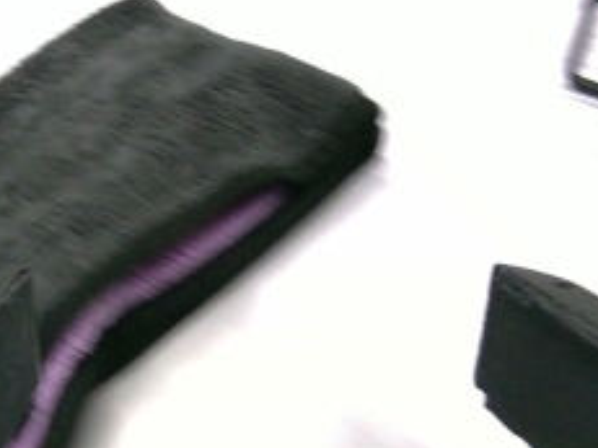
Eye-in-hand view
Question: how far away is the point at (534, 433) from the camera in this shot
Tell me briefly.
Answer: Approximately 9.0 centimeters.

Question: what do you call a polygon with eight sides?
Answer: a polygon with eight sides is called an octagon.

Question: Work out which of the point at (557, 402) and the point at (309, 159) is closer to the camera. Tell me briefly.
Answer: The point at (557, 402), I think.

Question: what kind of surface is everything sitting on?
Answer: it's a plain, bright white surface.

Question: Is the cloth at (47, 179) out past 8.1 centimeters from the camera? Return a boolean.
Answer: true

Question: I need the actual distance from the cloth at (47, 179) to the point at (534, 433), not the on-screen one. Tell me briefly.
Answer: Around 16.0 centimeters, point to point.

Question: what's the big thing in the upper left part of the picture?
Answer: it's a dark grey folded cloth with a purple strip showing along its edge.

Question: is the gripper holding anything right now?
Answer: no, it doesn't look like it

